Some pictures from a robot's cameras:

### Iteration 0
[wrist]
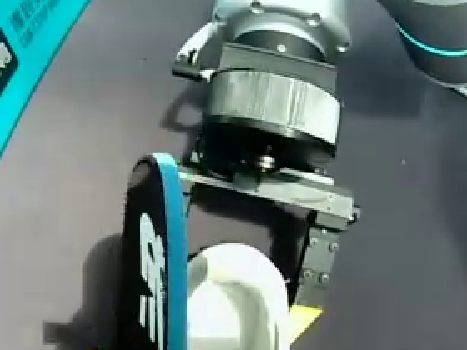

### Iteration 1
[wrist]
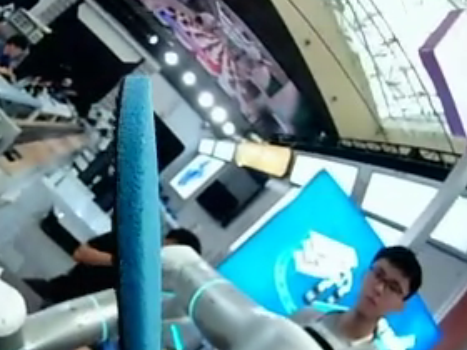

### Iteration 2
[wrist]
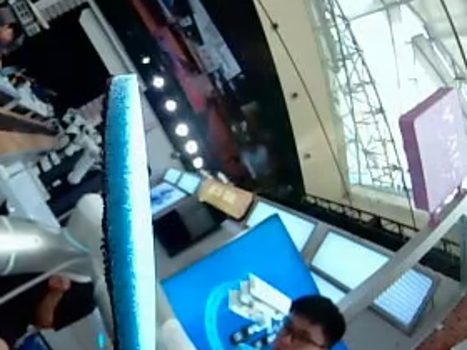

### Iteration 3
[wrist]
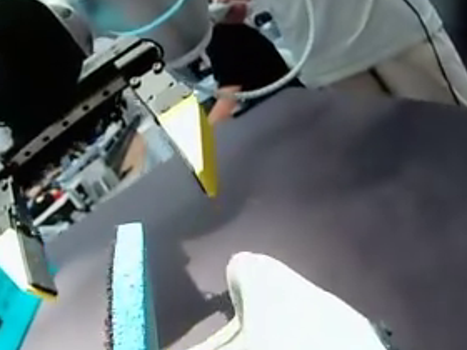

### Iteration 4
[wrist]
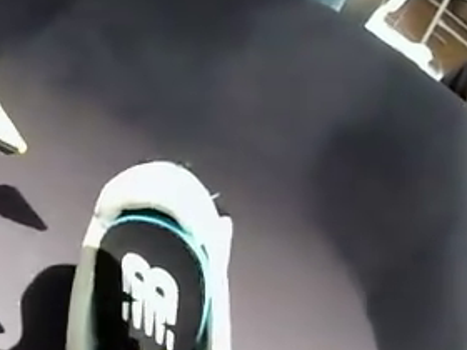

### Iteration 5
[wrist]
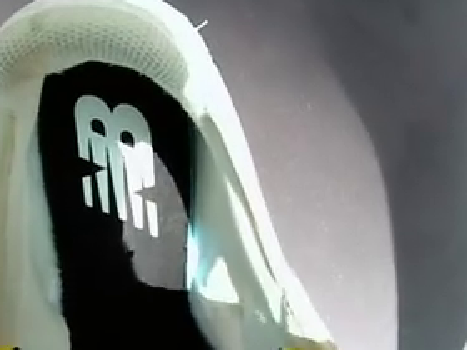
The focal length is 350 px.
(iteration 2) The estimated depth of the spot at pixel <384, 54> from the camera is 5254 mm.
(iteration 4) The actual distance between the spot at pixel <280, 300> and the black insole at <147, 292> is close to 126 mm.
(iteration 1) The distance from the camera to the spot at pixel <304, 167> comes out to 5450 mm.
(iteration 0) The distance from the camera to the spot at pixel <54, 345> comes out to 218 mm.
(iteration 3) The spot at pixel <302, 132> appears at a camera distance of 536 mm.
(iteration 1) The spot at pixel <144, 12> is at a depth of 6177 mm.
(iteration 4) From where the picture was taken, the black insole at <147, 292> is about 155 mm away.
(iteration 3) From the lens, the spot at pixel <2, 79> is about 163 mm away.
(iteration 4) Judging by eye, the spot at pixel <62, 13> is 279 mm from the camera.
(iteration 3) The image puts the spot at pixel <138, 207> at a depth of 674 mm.
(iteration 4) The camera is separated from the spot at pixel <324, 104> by 295 mm.
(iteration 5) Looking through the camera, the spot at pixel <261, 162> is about 191 mm away.
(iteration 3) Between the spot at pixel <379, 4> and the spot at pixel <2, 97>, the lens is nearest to the spot at pixel <2, 97>.
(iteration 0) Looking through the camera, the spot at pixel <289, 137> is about 147 mm away.
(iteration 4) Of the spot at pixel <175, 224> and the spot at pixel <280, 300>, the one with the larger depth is the spot at pixel <280, 300>.
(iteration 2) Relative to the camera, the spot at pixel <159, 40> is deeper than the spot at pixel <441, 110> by 4611 mm.
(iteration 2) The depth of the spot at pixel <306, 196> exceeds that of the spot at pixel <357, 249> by 3349 mm.
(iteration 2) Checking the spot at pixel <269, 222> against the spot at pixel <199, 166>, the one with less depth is the spot at pixel <269, 222>.
